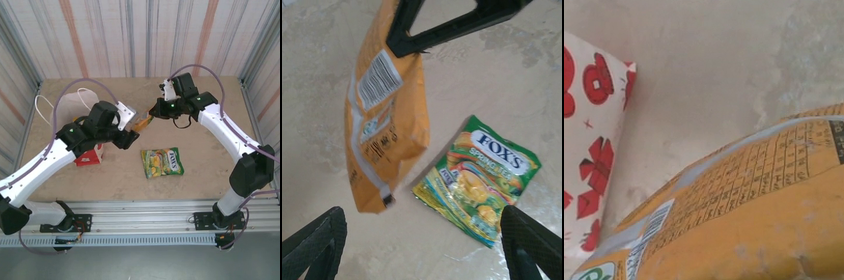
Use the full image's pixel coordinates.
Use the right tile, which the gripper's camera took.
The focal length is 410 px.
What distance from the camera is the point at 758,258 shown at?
0.258 ft

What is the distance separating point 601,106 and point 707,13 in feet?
0.415

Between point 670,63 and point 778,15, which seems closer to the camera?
point 778,15

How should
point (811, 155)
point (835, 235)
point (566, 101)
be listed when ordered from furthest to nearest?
point (566, 101), point (811, 155), point (835, 235)

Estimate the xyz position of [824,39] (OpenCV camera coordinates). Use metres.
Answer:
(0.087, -0.073, 0.325)

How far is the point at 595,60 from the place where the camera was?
35.3 cm

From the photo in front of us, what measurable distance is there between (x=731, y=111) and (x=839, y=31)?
9.7 centimetres

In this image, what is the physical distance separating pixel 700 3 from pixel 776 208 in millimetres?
330

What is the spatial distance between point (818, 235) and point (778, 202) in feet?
0.047

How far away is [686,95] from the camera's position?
0.378 m

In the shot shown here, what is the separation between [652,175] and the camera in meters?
0.381

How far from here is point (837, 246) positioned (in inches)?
2.95

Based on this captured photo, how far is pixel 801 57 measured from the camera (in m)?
0.331

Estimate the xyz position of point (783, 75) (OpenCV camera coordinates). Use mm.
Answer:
(60, -49, 336)

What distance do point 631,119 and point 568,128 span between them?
98 mm

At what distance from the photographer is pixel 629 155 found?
1.310ft

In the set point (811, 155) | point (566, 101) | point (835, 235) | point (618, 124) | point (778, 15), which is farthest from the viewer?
point (618, 124)

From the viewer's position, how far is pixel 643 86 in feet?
1.330

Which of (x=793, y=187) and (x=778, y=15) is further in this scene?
(x=778, y=15)

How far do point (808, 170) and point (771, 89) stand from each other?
0.248 m

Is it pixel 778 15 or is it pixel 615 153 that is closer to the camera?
pixel 778 15

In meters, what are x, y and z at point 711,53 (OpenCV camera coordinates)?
(0.006, -0.076, 0.372)

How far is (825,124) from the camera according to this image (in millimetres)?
114
